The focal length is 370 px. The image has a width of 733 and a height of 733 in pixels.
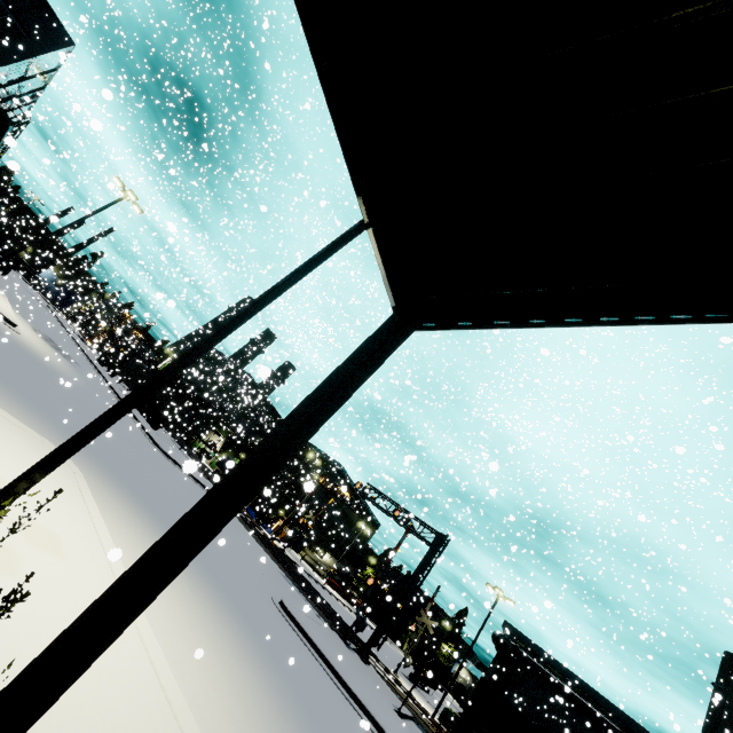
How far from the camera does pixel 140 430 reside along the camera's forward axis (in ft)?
93.4

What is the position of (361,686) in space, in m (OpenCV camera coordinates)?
(-0.22, 13.46, 15.41)

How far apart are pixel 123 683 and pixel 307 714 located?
690 cm

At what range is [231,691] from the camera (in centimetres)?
700

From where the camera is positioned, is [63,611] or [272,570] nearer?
[63,611]

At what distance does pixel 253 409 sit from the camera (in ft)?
221

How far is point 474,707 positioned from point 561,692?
17.7 meters

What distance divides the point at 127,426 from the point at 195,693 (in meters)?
22.8

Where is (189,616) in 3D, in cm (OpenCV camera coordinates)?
(-396, 560, 820)

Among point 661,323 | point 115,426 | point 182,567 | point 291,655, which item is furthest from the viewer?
point 115,426

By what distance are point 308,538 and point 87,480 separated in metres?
60.5

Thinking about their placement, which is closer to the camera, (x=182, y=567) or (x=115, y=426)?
(x=182, y=567)

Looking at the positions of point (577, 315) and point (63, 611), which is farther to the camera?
point (63, 611)

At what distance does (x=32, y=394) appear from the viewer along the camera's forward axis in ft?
41.1

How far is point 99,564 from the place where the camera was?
6250mm

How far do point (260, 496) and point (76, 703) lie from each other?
2163 inches

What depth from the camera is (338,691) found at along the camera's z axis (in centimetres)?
1316

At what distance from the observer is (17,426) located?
8273 millimetres

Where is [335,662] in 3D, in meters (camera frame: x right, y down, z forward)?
(-1.30, 12.17, 15.07)

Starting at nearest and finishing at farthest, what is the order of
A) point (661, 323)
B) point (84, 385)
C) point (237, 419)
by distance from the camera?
point (661, 323), point (84, 385), point (237, 419)

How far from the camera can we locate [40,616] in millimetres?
4180

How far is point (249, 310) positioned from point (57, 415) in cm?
1111

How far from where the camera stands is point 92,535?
6.89m
